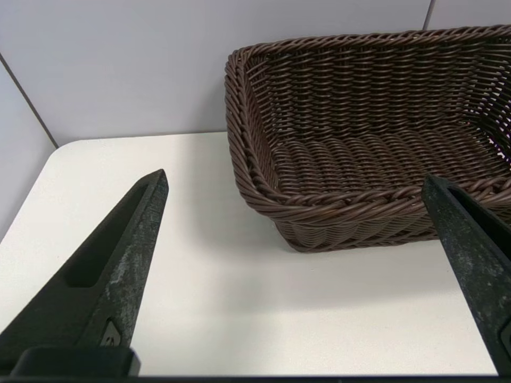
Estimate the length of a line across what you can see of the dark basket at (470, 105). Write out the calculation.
Physical span ≈ 19.2 cm
Edge pixels: (412, 31), (427, 239)
Apparent span = √((427 − 412)² + (239 − 31)²) = 209 px
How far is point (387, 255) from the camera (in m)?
0.28
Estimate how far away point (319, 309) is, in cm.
25.6
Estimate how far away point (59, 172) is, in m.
0.37
